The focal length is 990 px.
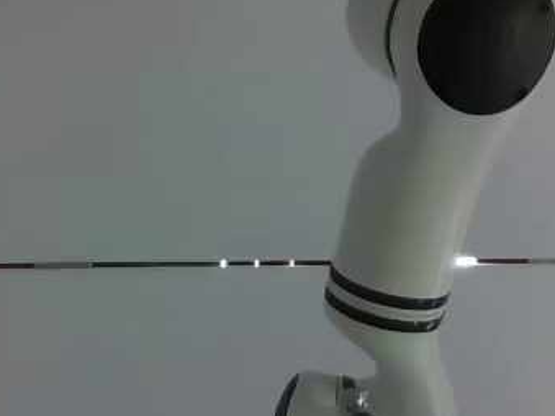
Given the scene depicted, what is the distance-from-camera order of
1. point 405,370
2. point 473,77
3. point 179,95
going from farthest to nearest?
point 179,95
point 405,370
point 473,77

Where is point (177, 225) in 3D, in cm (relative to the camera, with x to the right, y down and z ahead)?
(-7.9, 1.4, 78.2)

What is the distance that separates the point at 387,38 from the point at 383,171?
59 mm

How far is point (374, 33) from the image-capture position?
46.1 cm

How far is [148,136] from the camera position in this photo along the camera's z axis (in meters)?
0.764

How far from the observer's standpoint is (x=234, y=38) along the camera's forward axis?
765 millimetres

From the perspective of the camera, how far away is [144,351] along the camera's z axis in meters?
0.783

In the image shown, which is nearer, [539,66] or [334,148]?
[539,66]

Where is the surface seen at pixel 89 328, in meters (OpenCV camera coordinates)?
(-0.149, 0.095, 0.775)

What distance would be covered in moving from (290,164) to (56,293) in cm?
21.1

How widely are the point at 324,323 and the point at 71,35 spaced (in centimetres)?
30.2

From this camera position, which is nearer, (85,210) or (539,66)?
(539,66)

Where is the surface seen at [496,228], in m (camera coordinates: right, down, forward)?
(0.178, 0.017, 0.816)

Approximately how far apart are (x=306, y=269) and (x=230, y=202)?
0.085m

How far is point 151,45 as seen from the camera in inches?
29.63

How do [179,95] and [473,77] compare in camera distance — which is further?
[179,95]

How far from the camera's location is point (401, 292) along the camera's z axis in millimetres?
463

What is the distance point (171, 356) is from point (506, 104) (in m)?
0.433

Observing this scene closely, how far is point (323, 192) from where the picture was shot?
0.800 metres

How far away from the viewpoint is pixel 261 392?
2.623 ft

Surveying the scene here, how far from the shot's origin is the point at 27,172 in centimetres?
75.1

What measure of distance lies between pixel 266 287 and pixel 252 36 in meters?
0.198

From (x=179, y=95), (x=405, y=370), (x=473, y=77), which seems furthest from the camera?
(x=179, y=95)
